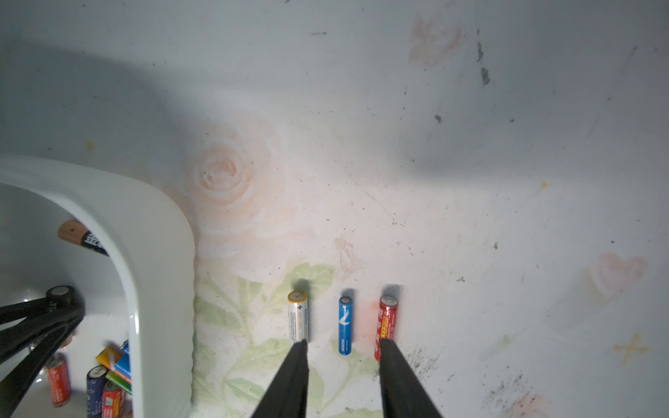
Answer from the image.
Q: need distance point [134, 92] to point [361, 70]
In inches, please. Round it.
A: I'd say 6 in.
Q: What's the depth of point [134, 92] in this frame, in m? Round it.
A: Close to 0.15 m.
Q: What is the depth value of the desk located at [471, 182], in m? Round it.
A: 0.16 m from the camera.
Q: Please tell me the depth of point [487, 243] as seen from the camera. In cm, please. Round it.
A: Point [487, 243] sits about 17 cm away.
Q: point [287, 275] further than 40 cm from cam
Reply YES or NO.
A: NO.
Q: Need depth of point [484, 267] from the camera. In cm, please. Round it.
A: The depth is 17 cm.
